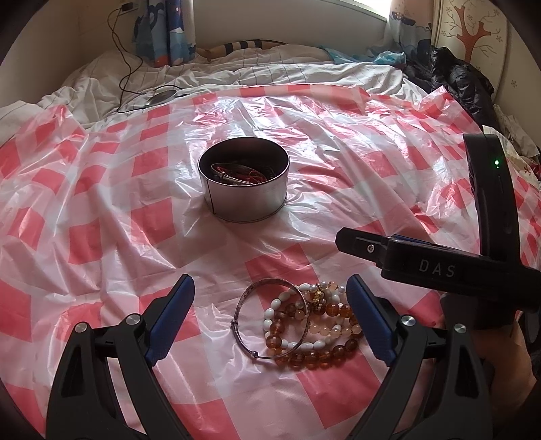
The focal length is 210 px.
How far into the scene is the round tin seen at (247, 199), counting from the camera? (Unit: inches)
I'd say 7.8 inches.
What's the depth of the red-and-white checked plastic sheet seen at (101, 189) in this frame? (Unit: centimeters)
The red-and-white checked plastic sheet seen at (101, 189) sits about 21.6 centimeters away.
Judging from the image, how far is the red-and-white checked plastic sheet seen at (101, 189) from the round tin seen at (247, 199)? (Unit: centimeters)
Looks like 21.0 centimeters.
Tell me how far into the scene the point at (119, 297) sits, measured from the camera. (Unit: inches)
About 6.0 inches.
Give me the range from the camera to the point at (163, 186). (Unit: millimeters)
It's roughly 237 millimeters from the lens.
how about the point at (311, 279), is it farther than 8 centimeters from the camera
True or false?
true
